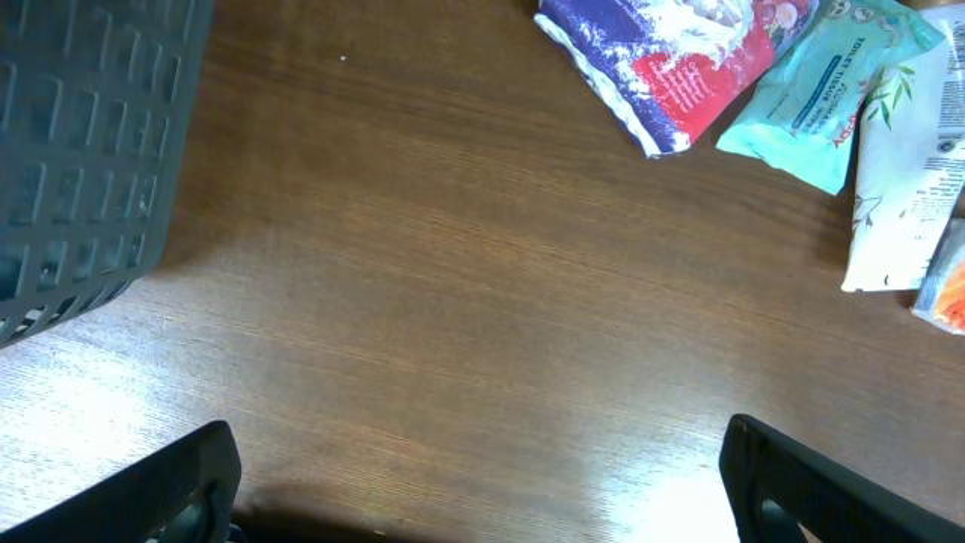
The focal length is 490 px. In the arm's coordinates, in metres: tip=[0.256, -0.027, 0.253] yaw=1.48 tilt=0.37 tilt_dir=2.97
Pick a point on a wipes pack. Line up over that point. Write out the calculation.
Wipes pack: pixel (822, 83)
Spot straight below the gripper: (470, 288)
Gap right in the picture: about 0.224 m
Gap up in the picture: about 0.139 m
Picture right, in the arm's axes = (cos(yaw), sin(yaw)) = (cos(1.48), sin(1.48)) = (0.091, 0.996)
Picture up, in the arm's axes = (-sin(yaw), cos(yaw)) = (-0.996, 0.091)
Move = gap right * picture right + gap up * picture up = 0.224 * (0.091, 0.996) + 0.139 * (-0.996, 0.091) = (-0.118, 0.236) m
Goal = tip + move = (0.256, -0.027) + (-0.118, 0.236) = (0.138, 0.209) m
Distance to move = sqrt((-0.118)^2 + 0.236^2) = 0.264 m
Lined up to begin with (within 0.02 m)? 0.264 >= 0.02, so no
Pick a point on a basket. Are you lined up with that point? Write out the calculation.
Basket: pixel (76, 136)
Spot straight below the gripper: (470, 288)
Gap right in the picture: about -0.189 m
Gap up in the picture: about 0.085 m
Picture right, in the arm's axes = (cos(yaw), sin(yaw)) = (cos(1.48), sin(1.48)) = (0.091, 0.996)
Picture up, in the arm's axes = (-sin(yaw), cos(yaw)) = (-0.996, 0.091)
Move = gap right * picture right + gap up * picture up = -0.189 * (0.091, 0.996) + 0.085 * (-0.996, 0.091) = (-0.102, -0.181) m
Goal = tip + move = (0.256, -0.027) + (-0.102, -0.181) = (0.154, -0.208) m
Distance to move = sqrt((-0.102)^2 + (-0.181)^2) = 0.208 m
Lined up (within 0.02 m)? 0.208 >= 0.02, so no
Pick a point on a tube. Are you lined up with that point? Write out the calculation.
Tube: pixel (905, 196)
Spot straight below the gripper: (470, 288)
Gap right in the picture: about 0.286 m
Gap up in the picture: about 0.068 m
Picture right, in the arm's axes = (cos(yaw), sin(yaw)) = (cos(1.48), sin(1.48)) = (0.091, 0.996)
Picture up, in the arm's axes = (-sin(yaw), cos(yaw)) = (-0.996, 0.091)
Move = gap right * picture right + gap up * picture up = 0.286 * (0.091, 0.996) + 0.068 * (-0.996, 0.091) = (-0.042, 0.291) m
Goal = tip + move = (0.256, -0.027) + (-0.042, 0.291) = (0.214, 0.264) m
Distance to move = sqrt((-0.042)^2 + 0.291^2) = 0.294 m
Lined up (within 0.02 m)? 0.294 >= 0.02, so no
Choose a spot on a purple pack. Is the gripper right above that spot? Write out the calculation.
Purple pack: pixel (680, 61)
Spot straight below the gripper: (470, 288)
Gap right in the picture: about 0.121 m
Gap up in the picture: about 0.143 m
Picture right, in the arm's axes = (cos(yaw), sin(yaw)) = (cos(1.48), sin(1.48)) = (0.091, 0.996)
Picture up, in the arm's axes = (-sin(yaw), cos(yaw)) = (-0.996, 0.091)
Move = gap right * picture right + gap up * picture up = 0.121 * (0.091, 0.996) + 0.143 * (-0.996, 0.091) = (-0.131, 0.134) m
Goal = tip + move = (0.256, -0.027) + (-0.131, 0.134) = (0.125, 0.107) m
Distance to move = sqrt((-0.131)^2 + 0.134^2) = 0.187 m
Lined up (within 0.02 m)? 0.187 >= 0.02, so no
